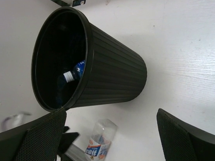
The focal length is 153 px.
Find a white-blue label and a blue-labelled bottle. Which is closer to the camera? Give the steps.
White-blue label: at (98, 145), depth: about 53.1 cm
Blue-labelled bottle: at (72, 73), depth: about 45.4 cm
Depths: 45.4 < 53.1
Closer to the camera: blue-labelled bottle
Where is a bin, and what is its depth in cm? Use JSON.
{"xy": [113, 68], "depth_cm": 33.9}
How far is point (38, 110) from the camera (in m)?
0.870
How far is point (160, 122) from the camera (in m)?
0.138
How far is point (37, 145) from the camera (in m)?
0.097
